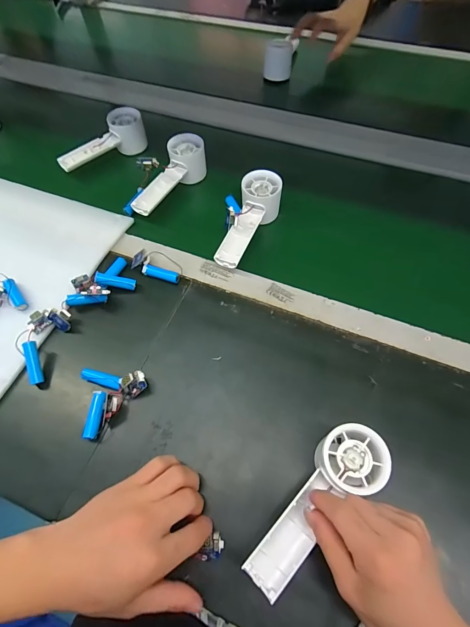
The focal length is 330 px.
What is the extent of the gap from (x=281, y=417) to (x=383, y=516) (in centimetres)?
13.0

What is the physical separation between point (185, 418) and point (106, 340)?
0.474 feet

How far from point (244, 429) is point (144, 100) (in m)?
0.831

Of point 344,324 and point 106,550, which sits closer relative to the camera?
point 106,550

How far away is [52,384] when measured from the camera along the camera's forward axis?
39.6cm

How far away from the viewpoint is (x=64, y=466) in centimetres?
34.5

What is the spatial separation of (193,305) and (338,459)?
24.5 cm

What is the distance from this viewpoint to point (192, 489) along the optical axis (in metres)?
0.291

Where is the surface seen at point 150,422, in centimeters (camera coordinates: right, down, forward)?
(-9.3, 12.0, 36.4)

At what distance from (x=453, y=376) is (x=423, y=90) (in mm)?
1104

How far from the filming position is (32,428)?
368 mm

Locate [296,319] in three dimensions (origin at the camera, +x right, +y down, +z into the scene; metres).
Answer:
(0.077, 0.007, 0.414)

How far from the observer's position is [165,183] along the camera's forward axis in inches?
20.66

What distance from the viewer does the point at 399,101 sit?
1.093m

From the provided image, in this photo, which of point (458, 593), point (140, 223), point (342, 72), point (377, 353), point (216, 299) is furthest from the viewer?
point (342, 72)

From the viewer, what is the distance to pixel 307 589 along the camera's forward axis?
292mm

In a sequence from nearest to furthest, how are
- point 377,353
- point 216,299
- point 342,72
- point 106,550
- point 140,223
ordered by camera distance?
1. point 106,550
2. point 377,353
3. point 216,299
4. point 140,223
5. point 342,72

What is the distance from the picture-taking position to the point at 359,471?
0.294 m

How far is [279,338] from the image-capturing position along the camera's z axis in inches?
15.63

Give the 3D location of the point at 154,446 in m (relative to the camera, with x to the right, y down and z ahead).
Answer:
(-0.085, 0.142, 0.351)

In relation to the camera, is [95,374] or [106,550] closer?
[106,550]

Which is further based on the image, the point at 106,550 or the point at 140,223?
the point at 140,223

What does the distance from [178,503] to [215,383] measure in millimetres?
133
